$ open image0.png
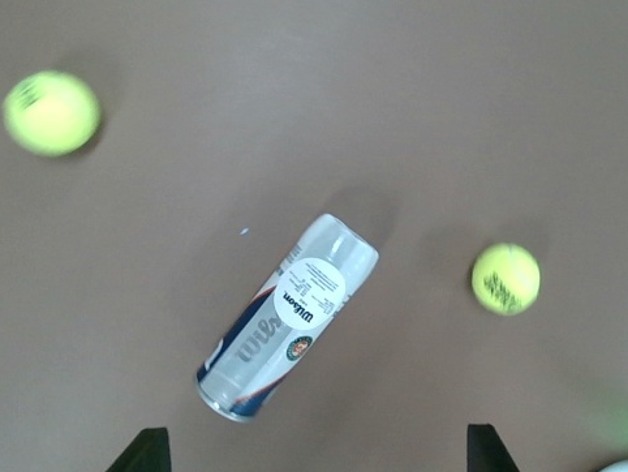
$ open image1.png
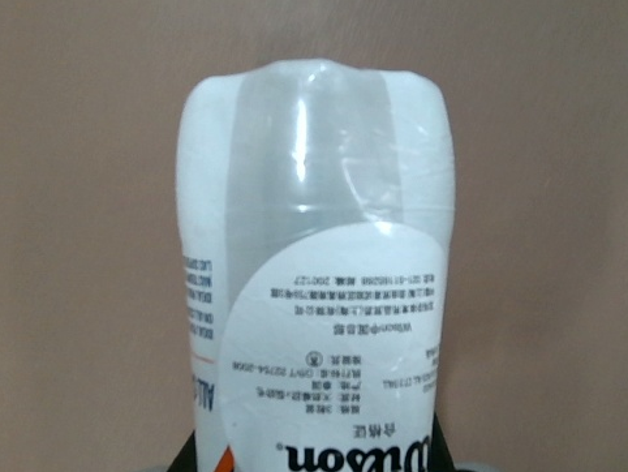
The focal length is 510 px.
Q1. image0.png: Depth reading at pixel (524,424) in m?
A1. 0.580

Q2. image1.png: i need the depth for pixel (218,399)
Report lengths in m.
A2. 0.111

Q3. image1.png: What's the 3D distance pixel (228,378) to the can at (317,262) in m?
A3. 0.032

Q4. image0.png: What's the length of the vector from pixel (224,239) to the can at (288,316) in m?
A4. 0.113

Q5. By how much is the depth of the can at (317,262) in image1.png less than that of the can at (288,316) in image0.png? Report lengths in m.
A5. 0.365

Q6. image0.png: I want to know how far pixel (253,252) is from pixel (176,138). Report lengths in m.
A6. 0.135

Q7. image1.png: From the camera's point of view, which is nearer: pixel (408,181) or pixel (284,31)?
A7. pixel (408,181)

